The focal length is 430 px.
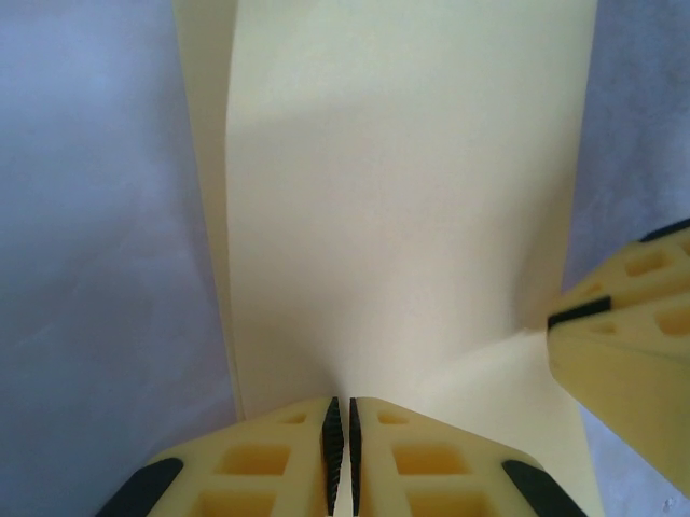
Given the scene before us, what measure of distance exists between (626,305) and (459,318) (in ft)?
0.13

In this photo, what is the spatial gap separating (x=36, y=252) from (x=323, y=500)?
6.4 centimetres

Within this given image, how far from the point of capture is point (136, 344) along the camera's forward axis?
7.4 cm

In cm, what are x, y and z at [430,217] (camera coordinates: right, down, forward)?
(2.3, -1.1, 10.4)

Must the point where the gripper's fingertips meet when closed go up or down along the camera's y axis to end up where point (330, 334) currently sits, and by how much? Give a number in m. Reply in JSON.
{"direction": "up", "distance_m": 0.018}

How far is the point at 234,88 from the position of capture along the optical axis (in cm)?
8.0

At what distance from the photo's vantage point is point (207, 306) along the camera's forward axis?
79 mm

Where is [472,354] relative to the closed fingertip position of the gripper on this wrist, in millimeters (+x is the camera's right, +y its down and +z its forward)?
(36, -9, 20)

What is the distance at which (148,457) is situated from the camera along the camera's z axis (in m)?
0.08

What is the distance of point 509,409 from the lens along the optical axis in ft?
0.40

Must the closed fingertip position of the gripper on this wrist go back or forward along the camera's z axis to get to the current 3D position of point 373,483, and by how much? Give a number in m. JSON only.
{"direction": "back", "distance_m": 0.035}

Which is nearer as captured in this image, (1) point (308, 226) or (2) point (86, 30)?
(2) point (86, 30)

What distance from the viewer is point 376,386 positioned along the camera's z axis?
0.10m

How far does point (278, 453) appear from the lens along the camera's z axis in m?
0.07

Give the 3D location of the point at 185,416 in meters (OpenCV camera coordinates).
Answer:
(-0.028, 0.029, 0.078)

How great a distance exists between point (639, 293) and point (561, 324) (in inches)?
0.74

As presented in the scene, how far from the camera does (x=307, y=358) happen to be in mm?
90

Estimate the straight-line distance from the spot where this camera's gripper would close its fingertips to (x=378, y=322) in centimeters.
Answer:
2.3

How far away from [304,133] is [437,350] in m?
0.06

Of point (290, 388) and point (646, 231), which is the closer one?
point (290, 388)

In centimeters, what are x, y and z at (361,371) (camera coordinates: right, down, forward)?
(0.5, 2.5, 9.7)

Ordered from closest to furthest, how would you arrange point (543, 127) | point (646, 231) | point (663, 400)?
point (663, 400) < point (543, 127) < point (646, 231)

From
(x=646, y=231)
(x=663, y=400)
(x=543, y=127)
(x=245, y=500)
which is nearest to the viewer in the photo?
(x=245, y=500)

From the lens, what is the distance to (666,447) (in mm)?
84

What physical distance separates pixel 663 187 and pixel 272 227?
160 millimetres

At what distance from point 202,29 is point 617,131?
0.14m

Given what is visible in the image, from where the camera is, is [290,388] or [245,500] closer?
[245,500]
